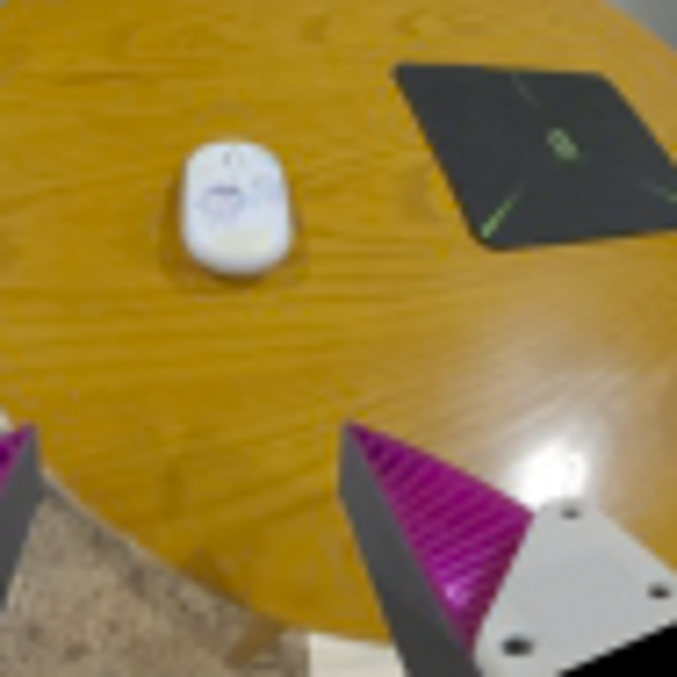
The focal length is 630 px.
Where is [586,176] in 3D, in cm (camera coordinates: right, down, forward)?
(19.9, -11.3, 45.5)

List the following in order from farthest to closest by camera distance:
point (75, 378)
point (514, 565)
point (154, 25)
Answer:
1. point (154, 25)
2. point (75, 378)
3. point (514, 565)

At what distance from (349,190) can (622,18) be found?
1.813ft

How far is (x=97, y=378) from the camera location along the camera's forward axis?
0.292 m

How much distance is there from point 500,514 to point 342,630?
0.158m

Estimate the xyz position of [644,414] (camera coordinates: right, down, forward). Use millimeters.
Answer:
(187, 54, 346)

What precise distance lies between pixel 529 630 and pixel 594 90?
1.870 ft

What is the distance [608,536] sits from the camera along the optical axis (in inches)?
4.21

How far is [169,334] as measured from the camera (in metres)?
0.314

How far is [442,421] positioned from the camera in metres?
0.320

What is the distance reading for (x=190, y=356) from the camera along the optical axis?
310mm

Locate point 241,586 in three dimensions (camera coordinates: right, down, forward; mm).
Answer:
(-35, 108, 254)

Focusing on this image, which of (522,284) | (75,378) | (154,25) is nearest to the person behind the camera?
(75,378)

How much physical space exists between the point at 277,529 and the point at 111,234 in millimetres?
191

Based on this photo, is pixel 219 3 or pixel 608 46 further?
pixel 608 46

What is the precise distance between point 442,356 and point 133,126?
9.95 inches

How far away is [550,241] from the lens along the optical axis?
1.335 ft

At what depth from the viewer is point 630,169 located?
47.4 centimetres

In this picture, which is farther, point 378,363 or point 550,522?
point 378,363

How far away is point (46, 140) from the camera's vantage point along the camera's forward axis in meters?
0.369

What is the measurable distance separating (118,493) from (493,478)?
0.178 meters

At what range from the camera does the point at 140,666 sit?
2.854 feet

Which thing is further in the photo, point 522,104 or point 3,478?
point 522,104
